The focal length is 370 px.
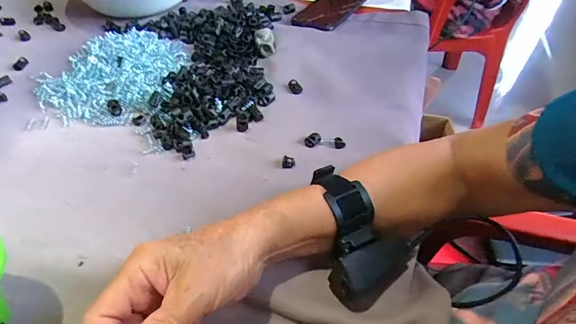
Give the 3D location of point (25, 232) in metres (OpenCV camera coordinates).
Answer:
(-0.249, 0.067, 0.353)

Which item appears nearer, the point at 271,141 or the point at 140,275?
the point at 140,275

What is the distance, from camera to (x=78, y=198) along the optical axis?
1.241ft

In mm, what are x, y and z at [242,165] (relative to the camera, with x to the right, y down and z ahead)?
(-49, 4, 402)

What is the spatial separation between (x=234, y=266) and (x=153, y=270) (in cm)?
5.0

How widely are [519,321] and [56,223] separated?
1.363 feet

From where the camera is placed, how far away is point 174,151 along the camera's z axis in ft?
1.383

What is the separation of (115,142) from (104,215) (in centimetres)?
10.7

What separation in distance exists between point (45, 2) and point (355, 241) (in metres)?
0.689

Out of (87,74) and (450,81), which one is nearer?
(87,74)

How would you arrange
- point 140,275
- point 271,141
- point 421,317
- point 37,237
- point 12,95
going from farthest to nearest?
point 12,95 → point 271,141 → point 37,237 → point 421,317 → point 140,275

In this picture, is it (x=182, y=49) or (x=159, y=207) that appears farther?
(x=182, y=49)

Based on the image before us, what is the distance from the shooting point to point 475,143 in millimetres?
328

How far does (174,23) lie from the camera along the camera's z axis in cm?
59.3

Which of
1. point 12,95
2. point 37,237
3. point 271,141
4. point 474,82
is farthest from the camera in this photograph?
point 474,82

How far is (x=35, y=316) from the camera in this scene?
0.993 ft

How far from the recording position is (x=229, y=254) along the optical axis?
0.238 m

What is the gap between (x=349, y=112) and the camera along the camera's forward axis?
0.476 m

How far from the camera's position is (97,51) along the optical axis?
539mm

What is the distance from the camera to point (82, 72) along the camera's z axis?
50.9 centimetres

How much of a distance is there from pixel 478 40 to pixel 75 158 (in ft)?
3.721

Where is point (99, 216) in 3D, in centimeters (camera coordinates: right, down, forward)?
(-18.4, 5.3, 36.2)

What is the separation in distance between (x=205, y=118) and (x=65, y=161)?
0.161 m
